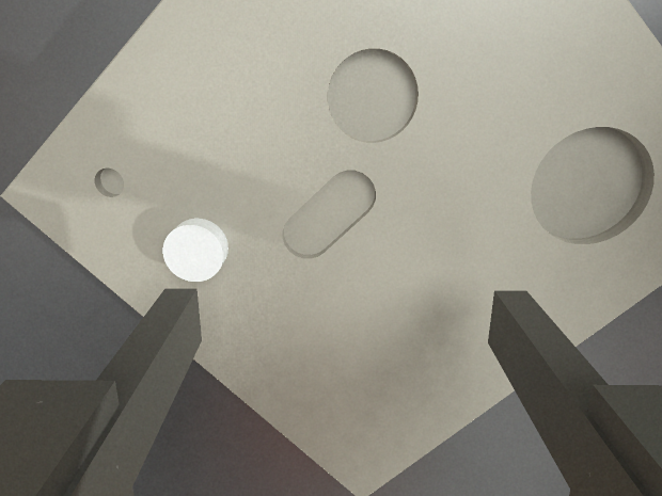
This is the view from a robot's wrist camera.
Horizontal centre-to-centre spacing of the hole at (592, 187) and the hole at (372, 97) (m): 0.071
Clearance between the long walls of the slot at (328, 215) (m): 0.015
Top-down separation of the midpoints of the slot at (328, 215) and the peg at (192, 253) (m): 0.042
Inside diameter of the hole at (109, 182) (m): 0.009
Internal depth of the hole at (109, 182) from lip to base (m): 0.004
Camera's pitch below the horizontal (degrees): 71
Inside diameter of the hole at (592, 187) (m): 0.036
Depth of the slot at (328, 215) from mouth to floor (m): 0.004
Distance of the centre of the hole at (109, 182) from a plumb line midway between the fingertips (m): 0.077
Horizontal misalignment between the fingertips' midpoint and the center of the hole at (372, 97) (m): 0.055
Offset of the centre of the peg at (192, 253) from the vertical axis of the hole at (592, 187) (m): 0.120
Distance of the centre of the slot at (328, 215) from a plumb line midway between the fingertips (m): 0.020
